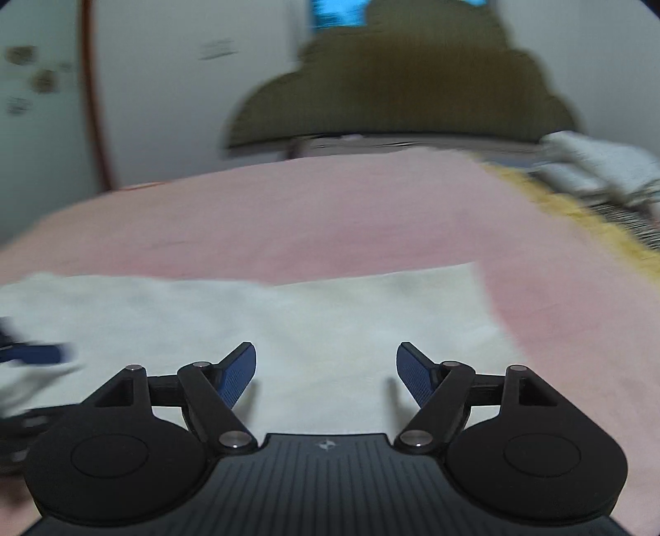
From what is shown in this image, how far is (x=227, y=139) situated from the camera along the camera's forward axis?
1.260 meters

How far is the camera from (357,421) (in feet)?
0.492

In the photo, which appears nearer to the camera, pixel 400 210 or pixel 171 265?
pixel 171 265

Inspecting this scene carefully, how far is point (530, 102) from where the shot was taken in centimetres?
109.0

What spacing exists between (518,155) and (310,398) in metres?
1.298

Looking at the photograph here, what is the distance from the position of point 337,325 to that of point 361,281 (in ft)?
0.168

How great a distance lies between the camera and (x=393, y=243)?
0.978 feet

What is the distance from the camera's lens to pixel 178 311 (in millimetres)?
226

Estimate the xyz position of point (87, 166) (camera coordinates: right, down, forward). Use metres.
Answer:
(-1.277, -0.600, 1.195)

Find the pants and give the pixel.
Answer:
(330, 322)

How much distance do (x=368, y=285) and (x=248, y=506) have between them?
21.2 centimetres

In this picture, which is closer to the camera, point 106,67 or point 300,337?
point 300,337

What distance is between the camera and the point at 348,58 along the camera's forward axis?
1064mm

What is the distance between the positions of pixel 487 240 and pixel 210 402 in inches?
12.18

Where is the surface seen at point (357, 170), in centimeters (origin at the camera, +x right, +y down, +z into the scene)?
(5.0, -19.2, 52.0)

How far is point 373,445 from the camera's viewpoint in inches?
2.23

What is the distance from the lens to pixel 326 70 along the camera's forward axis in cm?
109.6
